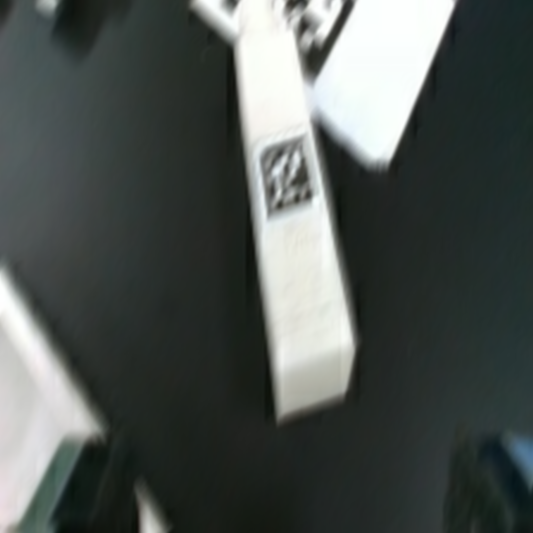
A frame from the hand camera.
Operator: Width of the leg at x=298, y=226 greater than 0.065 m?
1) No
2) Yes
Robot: 1
